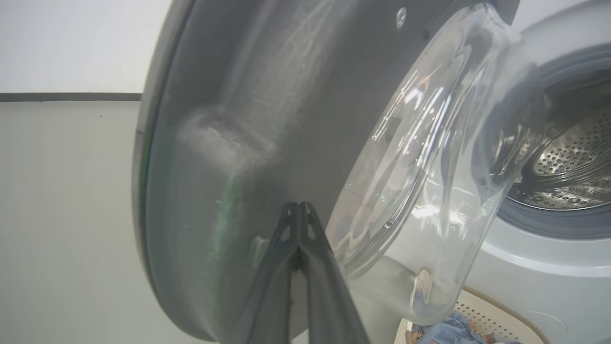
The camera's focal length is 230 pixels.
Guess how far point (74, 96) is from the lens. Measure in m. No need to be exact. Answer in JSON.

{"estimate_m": 1.11}

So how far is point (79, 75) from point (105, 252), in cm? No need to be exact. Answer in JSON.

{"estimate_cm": 99}

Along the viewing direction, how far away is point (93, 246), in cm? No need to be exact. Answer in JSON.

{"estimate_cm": 61}

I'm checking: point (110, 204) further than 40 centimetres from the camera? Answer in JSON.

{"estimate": true}

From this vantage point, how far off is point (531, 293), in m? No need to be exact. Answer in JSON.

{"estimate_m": 0.51}

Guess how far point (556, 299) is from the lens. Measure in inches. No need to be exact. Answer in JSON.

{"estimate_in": 19}

